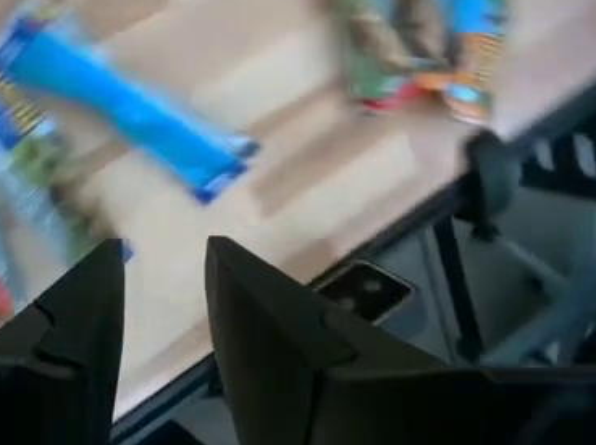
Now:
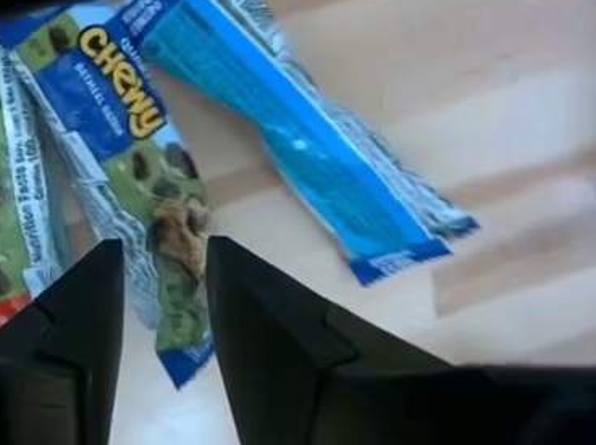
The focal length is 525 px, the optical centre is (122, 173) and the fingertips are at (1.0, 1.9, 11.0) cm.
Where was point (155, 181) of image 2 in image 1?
[44, 159]
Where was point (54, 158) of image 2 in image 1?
out of view
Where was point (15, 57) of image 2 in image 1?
out of view
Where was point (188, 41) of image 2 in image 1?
[45, 63]
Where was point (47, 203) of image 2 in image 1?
out of view
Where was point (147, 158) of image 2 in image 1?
[35, 145]
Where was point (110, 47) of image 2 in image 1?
out of view
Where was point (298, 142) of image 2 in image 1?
[133, 117]
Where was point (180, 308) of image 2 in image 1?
[80, 244]
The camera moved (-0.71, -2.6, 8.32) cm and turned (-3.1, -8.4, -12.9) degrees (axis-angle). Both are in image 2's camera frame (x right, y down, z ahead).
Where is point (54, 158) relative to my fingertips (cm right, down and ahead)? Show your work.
Same point in image 1: out of view, so can't triangulate
Estimated depth ≈ 16.4 cm
Right of the camera = (x − centre x) × depth ÷ focal length = (54 − 122) × 16.4 ÷ 525 = -2.1 cm
Down from the camera = (y − centre y) × depth ÷ focal length = (158 − 173) × 16.4 ÷ 525 = -0.5 cm
Offset = (right, down, depth) − fingertips = (-2.1, -0.5, 16.4) − (1.0, 1.9, 11.0) = (-3.1, -2.4, 5.4) cm
Between the fingers? no
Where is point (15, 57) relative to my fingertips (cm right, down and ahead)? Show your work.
Same point in image 1: out of view, so can't triangulate
Estimated depth ≈ 13.9 cm
Right of the camera = (x − centre x) × depth ÷ focal length = (15 − 122) × 13.9 ÷ 525 = -2.8 cm
Down from the camera = (y − centre y) × depth ÷ focal length = (57 − 173) × 13.9 ÷ 525 = -3.1 cm
Offset = (right, down, depth) − fingertips = (-2.8, -3.1, 13.9) − (1.0, 1.9, 11.0) = (-3.8, -5.0, 2.9) cm
Between the fingers? no
